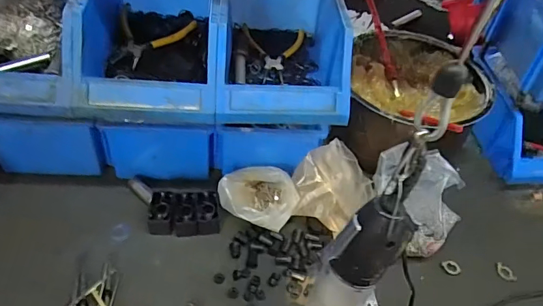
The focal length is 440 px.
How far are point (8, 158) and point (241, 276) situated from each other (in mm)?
362

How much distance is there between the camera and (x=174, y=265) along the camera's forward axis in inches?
22.35

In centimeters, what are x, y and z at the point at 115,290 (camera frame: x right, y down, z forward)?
(-18.7, 16.4, 53.2)

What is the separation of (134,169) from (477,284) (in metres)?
0.499

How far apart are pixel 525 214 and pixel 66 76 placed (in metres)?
0.655

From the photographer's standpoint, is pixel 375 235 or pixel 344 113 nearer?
pixel 375 235

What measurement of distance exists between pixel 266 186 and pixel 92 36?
0.308 meters

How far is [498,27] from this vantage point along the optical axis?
0.703 m

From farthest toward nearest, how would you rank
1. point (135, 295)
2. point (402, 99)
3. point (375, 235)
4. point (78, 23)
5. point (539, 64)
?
point (402, 99), point (539, 64), point (135, 295), point (78, 23), point (375, 235)

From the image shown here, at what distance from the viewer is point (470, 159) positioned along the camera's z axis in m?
0.747

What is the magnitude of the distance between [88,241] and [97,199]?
68 millimetres

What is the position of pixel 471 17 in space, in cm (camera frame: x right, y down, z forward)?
(39.8, -27.0, 88.1)

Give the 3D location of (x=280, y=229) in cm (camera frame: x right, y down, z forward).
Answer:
(1.2, 10.3, 59.9)

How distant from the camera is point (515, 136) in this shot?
2.176 feet

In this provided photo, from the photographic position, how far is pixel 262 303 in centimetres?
53.1

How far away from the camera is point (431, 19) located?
1.062 meters

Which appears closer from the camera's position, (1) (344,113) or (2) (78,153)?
(1) (344,113)

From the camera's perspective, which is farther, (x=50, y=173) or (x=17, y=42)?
(x=50, y=173)

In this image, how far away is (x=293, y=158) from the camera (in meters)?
0.640

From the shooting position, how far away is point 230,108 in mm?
500

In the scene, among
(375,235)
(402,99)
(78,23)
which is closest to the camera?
(375,235)

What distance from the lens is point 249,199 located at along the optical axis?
0.636 m

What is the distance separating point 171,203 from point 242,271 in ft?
0.435
